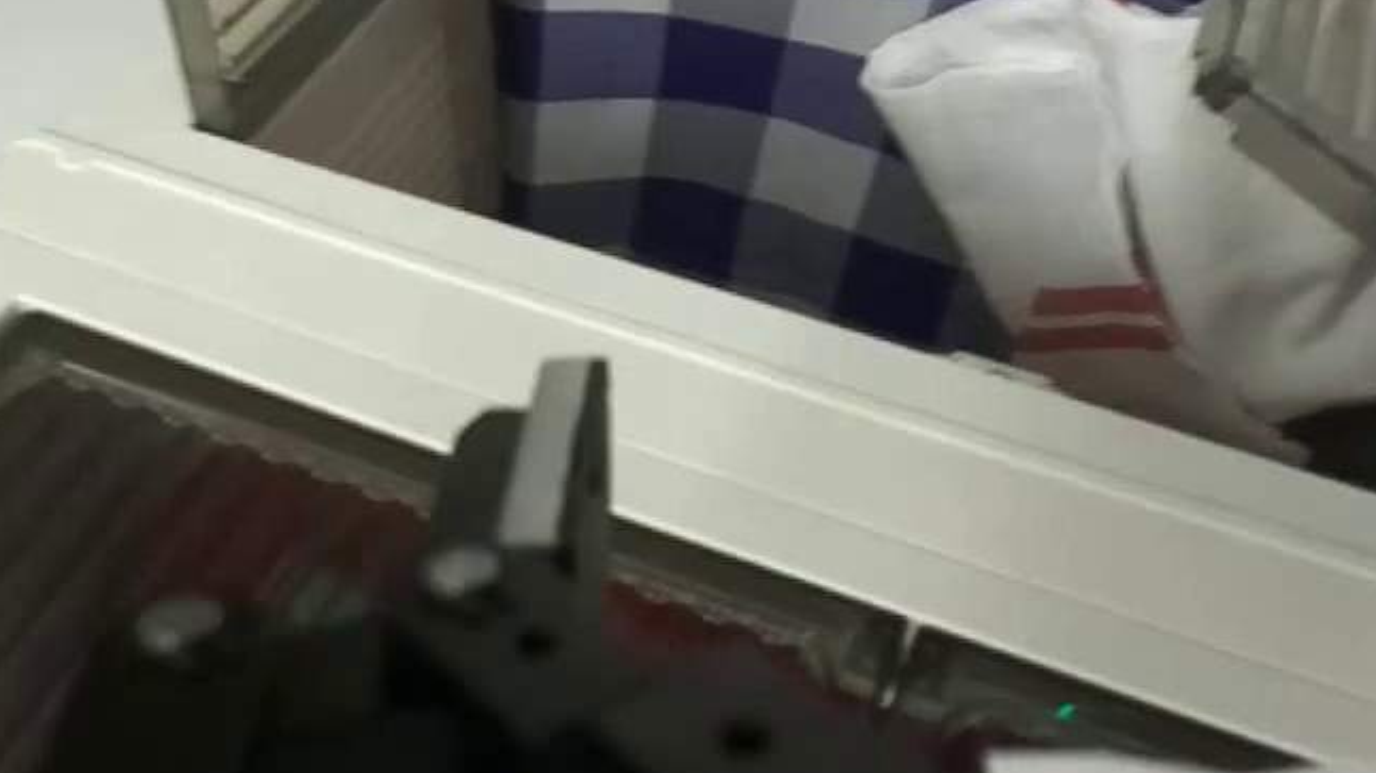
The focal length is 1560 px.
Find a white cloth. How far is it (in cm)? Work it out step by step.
Position in the image: (1196, 303)
Endpoints: (961, 8), (1287, 416)
Span in pixels = √((1287 − 961)² + (416 − 8)²) = 522 px
Physical span ≈ 16.1 cm
Depth = focal length × physical span / span in pixels = 1560 × 16.1 / 522 = 48.1 cm
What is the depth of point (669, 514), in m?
0.289
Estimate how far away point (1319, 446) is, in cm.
48.2
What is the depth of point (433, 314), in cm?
32.5
